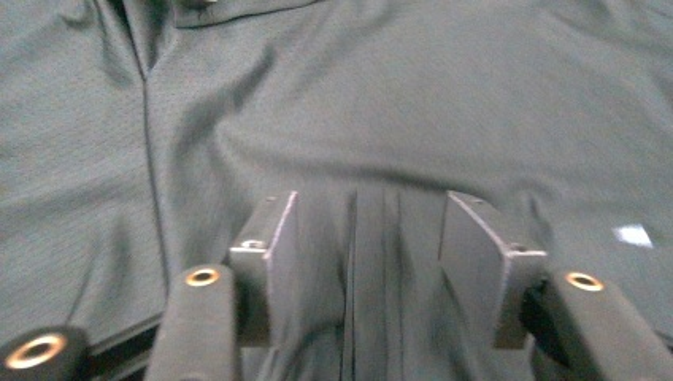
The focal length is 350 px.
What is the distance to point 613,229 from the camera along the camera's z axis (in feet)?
0.471

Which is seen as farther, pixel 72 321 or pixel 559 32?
pixel 559 32

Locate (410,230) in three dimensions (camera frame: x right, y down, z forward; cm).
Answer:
(3.1, 1.7, 14.2)

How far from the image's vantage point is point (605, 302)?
0.197 feet

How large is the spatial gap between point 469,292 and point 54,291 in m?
0.150

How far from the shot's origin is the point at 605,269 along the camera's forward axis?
136 mm

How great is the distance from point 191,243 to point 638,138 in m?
0.201

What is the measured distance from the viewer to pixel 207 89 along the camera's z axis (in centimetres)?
15.8

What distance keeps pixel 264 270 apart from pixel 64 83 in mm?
156

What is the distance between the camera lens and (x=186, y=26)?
167 millimetres

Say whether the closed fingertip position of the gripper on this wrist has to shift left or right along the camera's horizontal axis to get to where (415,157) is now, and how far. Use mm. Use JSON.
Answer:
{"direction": "right", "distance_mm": 26}

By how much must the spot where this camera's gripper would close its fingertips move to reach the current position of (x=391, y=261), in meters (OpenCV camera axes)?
(0.013, 0.022, 0.026)

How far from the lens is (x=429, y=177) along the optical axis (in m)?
0.148

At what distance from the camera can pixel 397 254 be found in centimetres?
13.9

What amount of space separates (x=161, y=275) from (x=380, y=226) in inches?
3.51

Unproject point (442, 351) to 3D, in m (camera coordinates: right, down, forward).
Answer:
(0.040, 0.061, 0.129)

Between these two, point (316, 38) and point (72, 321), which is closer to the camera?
point (72, 321)

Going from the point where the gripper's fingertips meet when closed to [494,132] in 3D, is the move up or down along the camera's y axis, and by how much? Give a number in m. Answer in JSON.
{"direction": "up", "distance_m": 0.032}

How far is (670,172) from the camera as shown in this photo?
0.495 ft

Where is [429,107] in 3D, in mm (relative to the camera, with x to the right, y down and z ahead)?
(43, -38, 158)

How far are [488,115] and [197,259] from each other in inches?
5.53

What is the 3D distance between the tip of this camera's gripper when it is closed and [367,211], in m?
0.032

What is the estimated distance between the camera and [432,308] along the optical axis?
133 millimetres

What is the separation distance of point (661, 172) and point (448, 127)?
3.73 inches
